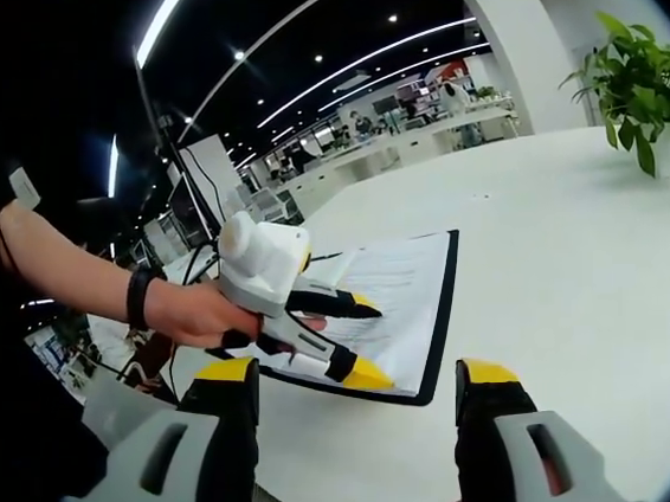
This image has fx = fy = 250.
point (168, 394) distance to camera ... 0.384 metres
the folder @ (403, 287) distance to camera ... 0.342 metres
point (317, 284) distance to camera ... 0.287 metres
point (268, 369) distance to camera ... 0.330 metres
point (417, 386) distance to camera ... 0.200 metres
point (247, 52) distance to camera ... 2.249 metres
